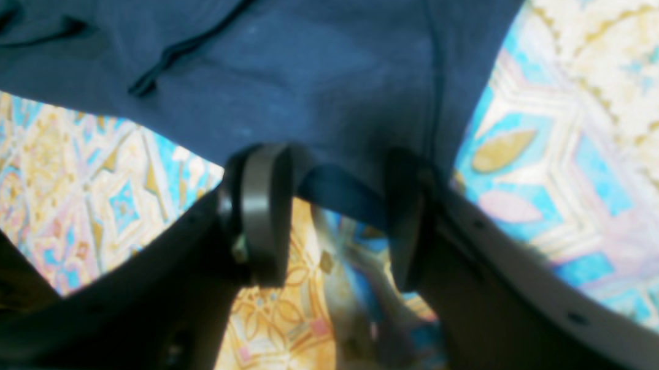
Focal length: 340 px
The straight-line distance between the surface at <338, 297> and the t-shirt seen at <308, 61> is 3.5 inches.
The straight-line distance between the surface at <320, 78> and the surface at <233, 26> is 2.2 inches.
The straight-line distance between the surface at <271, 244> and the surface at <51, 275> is 10.4 inches.
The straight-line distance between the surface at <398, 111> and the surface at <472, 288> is 2.4 inches.
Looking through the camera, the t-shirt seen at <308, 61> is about 5.0 inches away.
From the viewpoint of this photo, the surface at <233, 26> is 5.9 inches away.
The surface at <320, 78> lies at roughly 4.9 inches from the camera.
